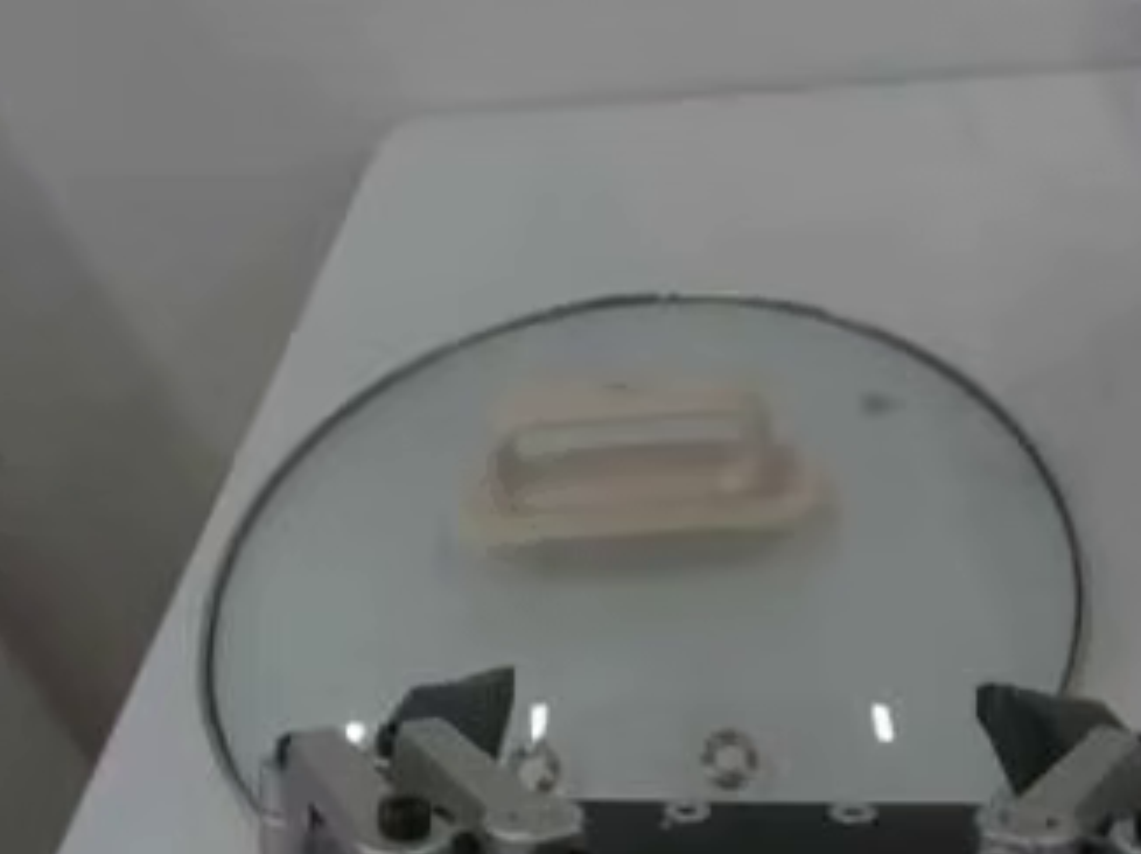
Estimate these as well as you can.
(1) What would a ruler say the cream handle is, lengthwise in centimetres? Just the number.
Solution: 9
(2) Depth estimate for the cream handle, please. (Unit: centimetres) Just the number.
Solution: 33
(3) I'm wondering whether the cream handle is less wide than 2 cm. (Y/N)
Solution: N.
